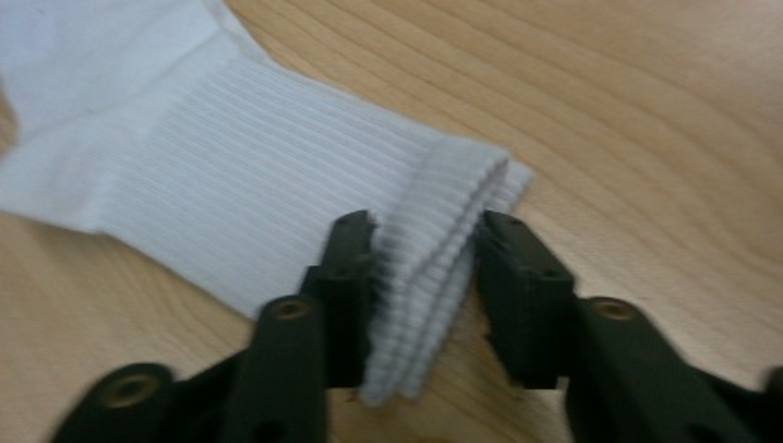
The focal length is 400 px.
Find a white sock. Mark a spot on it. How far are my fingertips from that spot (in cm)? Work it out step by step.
Where the fingertips would meet: at (422, 244), depth ≈ 11.2 cm
White sock: at (191, 152), depth ≈ 12.3 cm
Ahead = object depth - fingertip depth = 12.3 - 11.2 = 1.1 cm
Right of the fingertips ≈ -7.0 cm
Down from the fingertips ≈ -2.8 cm
Straight-line distance = sqrt(ahead^2 + right^2 + down^2) = sqrt(1.1^2 + (-7.0)^2 + (-2.8)^2) = 7.6 cm
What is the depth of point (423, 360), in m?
0.093
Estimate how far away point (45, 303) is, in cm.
12.9
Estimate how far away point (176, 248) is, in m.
0.110
